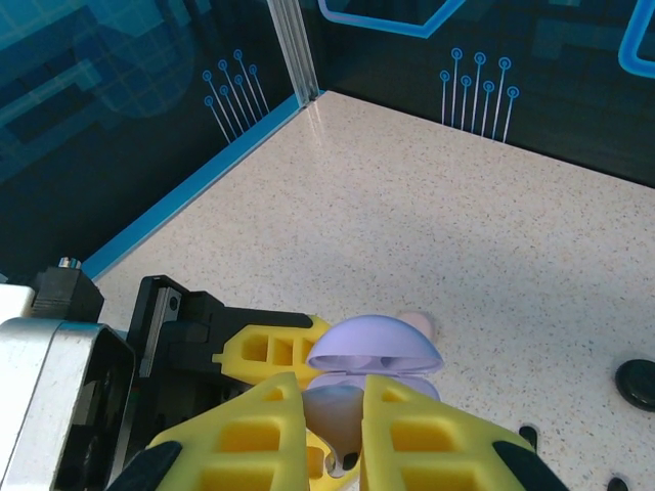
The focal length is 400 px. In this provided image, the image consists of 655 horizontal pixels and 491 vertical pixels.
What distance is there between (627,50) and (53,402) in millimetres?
593

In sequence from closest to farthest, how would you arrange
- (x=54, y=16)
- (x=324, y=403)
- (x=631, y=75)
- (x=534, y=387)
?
(x=324, y=403) → (x=534, y=387) → (x=631, y=75) → (x=54, y=16)

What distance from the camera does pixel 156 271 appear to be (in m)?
0.614

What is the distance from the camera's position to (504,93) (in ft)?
1.904

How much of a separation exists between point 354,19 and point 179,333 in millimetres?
673

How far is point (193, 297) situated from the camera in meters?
0.183

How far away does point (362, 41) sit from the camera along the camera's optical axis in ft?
2.266

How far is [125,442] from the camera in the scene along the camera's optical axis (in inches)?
5.27

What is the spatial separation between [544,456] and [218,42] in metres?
0.744

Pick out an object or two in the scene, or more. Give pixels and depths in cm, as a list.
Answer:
- black round disc (637, 384): 37.5 cm

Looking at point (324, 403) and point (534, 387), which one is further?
point (534, 387)

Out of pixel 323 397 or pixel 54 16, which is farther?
pixel 54 16

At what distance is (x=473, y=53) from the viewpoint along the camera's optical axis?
570 mm

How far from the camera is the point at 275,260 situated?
0.580 meters

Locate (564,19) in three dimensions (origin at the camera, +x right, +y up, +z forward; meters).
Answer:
(0.277, 0.271, 0.467)

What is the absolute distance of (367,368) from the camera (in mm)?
140

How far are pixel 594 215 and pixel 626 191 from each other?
0.205 feet

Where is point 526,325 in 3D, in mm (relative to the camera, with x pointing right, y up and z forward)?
(223, -86, 449)
